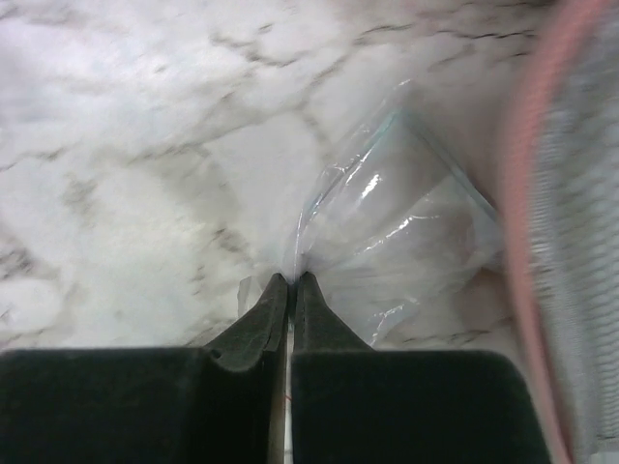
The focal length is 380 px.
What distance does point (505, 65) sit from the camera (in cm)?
12.9

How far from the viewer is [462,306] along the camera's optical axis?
0.157 m

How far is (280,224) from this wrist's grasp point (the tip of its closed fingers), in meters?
0.024

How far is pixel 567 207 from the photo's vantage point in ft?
0.243

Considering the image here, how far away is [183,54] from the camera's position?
0.434 feet

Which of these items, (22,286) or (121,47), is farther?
(22,286)

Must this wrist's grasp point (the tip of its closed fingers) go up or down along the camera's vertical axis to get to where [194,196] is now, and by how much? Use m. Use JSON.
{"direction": "up", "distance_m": 0.034}

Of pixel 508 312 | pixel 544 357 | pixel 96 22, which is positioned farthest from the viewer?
pixel 508 312

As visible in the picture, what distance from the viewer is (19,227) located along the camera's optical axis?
0.508 ft

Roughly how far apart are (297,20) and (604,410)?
0.536 ft

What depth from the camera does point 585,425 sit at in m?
0.124

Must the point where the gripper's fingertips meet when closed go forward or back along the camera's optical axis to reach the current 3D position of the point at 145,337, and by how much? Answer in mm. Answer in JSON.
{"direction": "forward", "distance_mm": 19}

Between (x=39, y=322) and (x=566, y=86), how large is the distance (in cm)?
20.5

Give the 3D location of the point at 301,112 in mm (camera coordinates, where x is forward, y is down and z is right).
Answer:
(137, -44, -4)

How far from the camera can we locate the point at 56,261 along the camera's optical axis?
0.159 m

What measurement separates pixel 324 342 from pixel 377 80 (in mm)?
94

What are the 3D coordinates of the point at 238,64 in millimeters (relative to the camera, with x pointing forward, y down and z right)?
(133, -60, -26)

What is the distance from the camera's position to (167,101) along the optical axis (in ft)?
0.451

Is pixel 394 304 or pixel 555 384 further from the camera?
pixel 394 304

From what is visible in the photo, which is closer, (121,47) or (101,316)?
(121,47)

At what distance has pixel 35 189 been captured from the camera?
150mm

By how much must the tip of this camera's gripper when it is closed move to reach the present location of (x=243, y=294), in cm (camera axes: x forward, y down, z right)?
(1.0, 0.6, -2.3)

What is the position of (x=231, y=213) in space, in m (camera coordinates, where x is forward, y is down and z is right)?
(0.149, -0.008, -0.032)

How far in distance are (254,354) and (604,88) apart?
0.251 ft

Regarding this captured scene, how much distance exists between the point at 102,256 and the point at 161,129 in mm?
60

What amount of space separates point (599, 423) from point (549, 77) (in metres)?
0.123

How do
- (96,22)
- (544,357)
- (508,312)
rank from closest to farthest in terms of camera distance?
(544,357)
(96,22)
(508,312)
